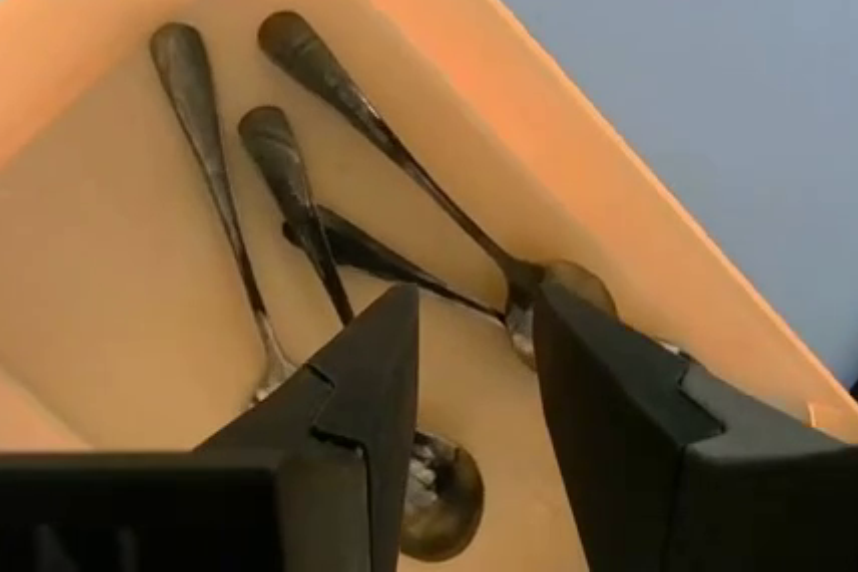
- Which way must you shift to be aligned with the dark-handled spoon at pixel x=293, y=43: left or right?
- left
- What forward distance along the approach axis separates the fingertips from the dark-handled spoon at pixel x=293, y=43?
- 4.8 inches
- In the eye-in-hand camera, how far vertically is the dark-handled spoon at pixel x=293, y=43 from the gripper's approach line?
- up: 1.3 inches
